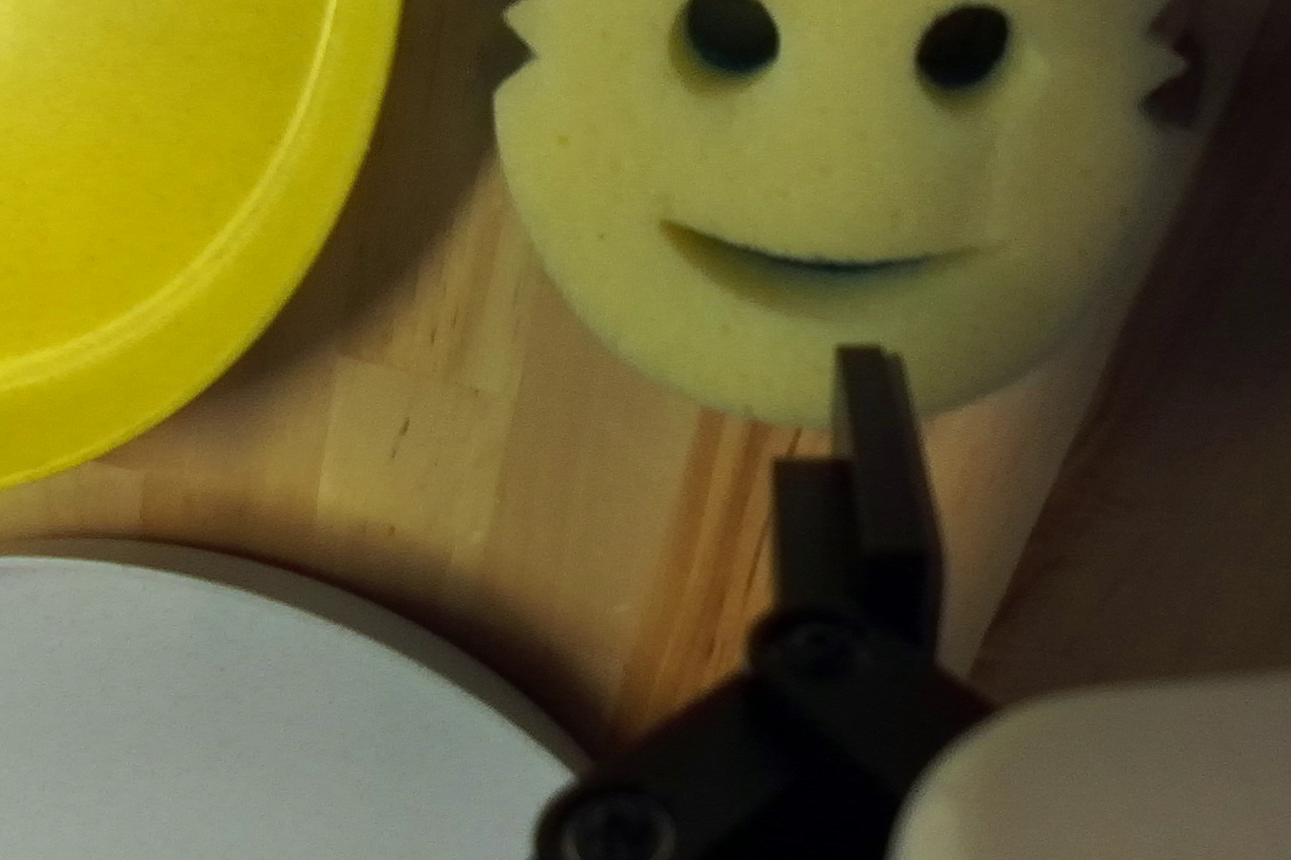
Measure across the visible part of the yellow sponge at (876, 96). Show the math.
Actual size ≈ 9.0 cm
Edges: (498, 96), (1144, 96)
Size in the image = 1144 - 498 = 646 px
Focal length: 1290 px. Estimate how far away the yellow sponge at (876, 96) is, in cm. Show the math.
Depth = focal length * actual size / size in the image = 1290 * 9.0 / 646 = 18.0 cm
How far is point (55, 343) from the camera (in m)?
0.244
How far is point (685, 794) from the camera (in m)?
0.097
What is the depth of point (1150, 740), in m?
0.075
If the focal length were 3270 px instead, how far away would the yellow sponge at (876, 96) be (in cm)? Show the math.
Depth = focal length * actual size / size in the image = 3270 * 9.0 / 646 = 45.6 cm
